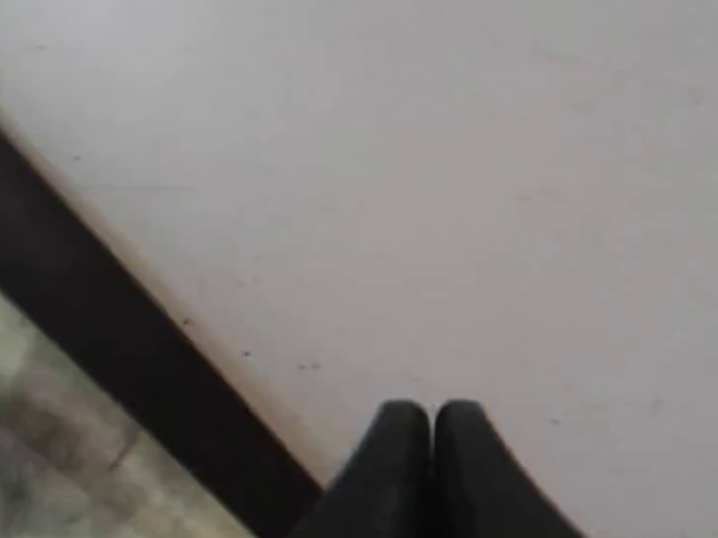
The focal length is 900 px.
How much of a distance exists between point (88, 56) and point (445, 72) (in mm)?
76

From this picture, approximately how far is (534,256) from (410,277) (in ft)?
0.083

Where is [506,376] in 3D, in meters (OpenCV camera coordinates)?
(0.029, 0.021, 0.176)

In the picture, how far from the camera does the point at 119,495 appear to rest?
0.604ft

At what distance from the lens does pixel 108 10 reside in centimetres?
19.4

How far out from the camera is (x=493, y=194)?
0.585 ft

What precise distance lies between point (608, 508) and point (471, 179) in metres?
0.070

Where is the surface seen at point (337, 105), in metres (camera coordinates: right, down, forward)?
(-0.004, -0.034, 0.185)

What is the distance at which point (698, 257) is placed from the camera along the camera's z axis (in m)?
0.171

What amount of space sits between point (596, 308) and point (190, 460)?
0.087 metres

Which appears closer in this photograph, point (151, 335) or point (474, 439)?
point (474, 439)

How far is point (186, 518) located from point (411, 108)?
9.4 cm

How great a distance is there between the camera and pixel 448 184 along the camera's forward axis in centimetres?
18.0

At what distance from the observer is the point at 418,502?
0.089 metres

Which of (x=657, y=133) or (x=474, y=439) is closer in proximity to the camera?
(x=474, y=439)

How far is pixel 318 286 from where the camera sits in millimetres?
183

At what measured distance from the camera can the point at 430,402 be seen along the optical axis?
0.583 ft

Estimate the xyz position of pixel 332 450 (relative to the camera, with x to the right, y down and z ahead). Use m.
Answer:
(-0.005, 0.036, 0.181)

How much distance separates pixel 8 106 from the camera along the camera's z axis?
0.196m

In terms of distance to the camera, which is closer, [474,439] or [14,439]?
[474,439]

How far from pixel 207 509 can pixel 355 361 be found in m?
0.042
